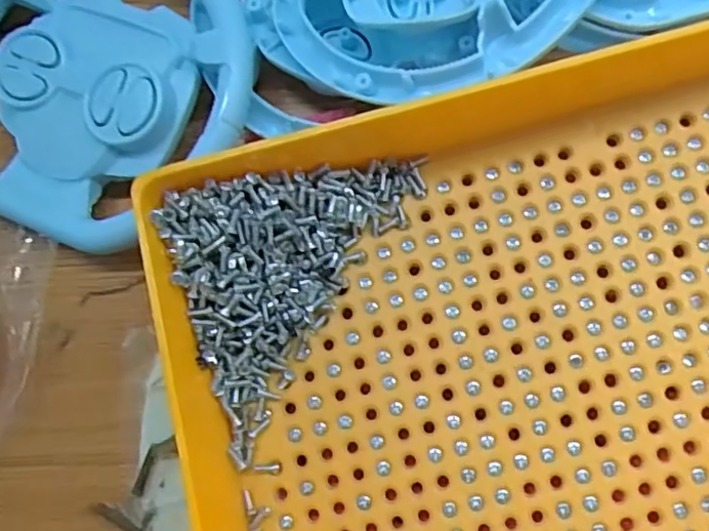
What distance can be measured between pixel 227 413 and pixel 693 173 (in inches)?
5.55

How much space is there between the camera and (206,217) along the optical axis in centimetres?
16.0

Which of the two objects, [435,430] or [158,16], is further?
[158,16]

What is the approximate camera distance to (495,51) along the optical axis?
164mm

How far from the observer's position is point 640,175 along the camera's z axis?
0.165m

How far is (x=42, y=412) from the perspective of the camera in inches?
7.63

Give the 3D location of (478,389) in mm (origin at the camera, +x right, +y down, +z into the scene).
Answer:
(33, 33, 159)

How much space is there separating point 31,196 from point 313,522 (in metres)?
0.131

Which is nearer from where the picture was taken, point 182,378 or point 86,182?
point 182,378

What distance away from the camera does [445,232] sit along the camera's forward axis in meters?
0.170

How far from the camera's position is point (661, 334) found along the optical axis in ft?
0.508

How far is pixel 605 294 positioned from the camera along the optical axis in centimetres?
16.0

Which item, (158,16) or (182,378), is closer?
(182,378)

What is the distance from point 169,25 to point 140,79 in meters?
0.022

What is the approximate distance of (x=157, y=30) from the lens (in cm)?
19.8

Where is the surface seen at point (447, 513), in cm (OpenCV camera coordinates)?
(2.4, 6.4, 15.5)

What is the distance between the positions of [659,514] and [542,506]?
29 mm

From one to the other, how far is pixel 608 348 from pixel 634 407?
0.054 ft

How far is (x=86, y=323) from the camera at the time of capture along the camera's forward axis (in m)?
0.200

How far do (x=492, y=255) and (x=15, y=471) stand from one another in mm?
151

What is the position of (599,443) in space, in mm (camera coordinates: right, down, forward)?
(63, 46, 153)
